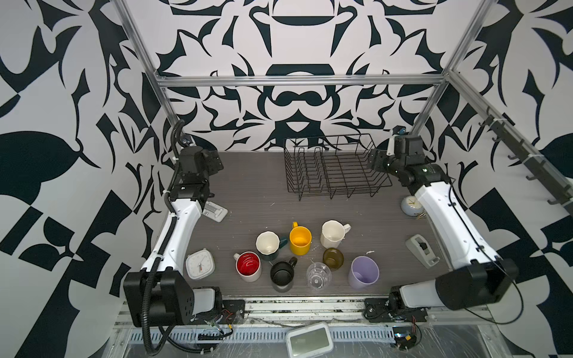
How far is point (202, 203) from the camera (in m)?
0.58
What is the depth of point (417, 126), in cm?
112.4
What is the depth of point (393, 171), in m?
0.64
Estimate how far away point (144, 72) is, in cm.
90.3
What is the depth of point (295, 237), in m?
0.90
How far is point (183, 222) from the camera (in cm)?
49.6
